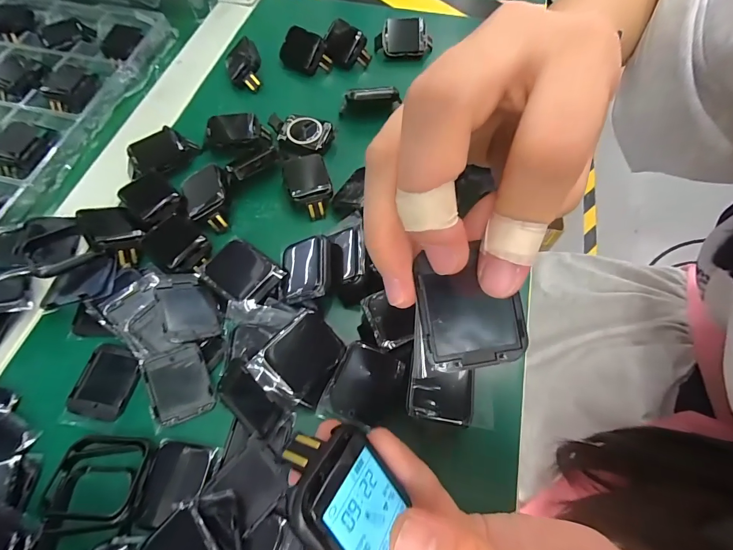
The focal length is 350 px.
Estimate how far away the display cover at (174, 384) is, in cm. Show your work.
Endpoints: (168, 351), (189, 419)
True size ~ 4.0 cm
Apparent size = sqrt((189 - 168)**2 + (419 - 351)**2) = 71 px
Distance = focal length * true size / apparent size = 350 * 4.0 / 71 = 19.7 cm
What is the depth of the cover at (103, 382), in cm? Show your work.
Endpoints: (126, 348), (87, 418)
True size ~ 4.6 cm
Apparent size = sqrt((126 - 87)**2 + (418 - 348)**2) = 80 px
Distance = focal length * true size / apparent size = 350 * 4.6 / 80 = 20.1 cm
